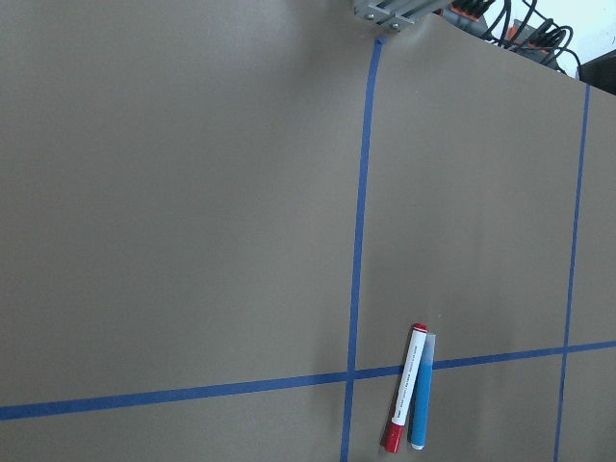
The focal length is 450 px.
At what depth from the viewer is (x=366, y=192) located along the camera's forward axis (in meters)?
0.472

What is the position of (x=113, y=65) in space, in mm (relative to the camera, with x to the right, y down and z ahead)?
(-151, -130, 346)

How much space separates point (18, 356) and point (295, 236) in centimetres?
24.3

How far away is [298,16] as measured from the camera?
0.423m

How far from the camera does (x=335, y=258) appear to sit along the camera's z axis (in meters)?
0.457

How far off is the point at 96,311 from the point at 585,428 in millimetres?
746

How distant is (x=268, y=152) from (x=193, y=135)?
0.070 m

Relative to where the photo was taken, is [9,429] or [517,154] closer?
[9,429]

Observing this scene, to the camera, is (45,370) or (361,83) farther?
(361,83)

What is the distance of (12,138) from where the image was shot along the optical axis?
12.45 inches

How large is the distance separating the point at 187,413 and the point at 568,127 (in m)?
0.627

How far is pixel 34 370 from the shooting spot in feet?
1.080

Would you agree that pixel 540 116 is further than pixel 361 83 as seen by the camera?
Yes

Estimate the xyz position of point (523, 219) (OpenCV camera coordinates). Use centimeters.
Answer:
(29.1, -1.7, 60.4)

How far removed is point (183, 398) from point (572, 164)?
24.17 inches

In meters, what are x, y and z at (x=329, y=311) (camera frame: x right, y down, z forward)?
(0.022, 0.080, 0.456)

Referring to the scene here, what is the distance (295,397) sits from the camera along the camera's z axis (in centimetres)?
44.1

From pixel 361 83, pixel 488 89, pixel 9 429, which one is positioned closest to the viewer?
pixel 9 429

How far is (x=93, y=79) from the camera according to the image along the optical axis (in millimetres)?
340

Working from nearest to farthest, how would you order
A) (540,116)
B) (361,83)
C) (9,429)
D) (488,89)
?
(9,429) < (361,83) < (488,89) < (540,116)

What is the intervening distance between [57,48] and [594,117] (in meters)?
0.711

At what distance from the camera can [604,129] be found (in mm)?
691

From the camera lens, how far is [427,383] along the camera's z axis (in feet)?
1.680
